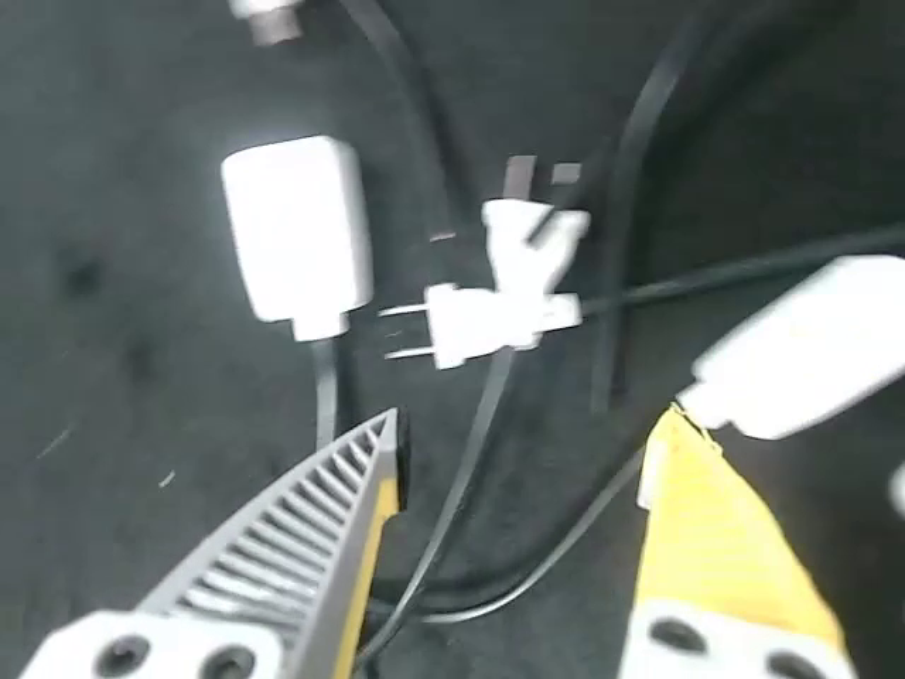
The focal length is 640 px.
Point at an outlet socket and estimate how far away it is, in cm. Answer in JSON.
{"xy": [299, 234], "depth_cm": 18.5}
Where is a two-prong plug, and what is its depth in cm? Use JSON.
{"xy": [481, 318], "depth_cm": 18.5}
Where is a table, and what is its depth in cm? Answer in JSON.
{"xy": [115, 426], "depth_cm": 22.6}
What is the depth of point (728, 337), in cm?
17.6
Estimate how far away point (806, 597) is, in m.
0.08
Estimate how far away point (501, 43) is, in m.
0.19
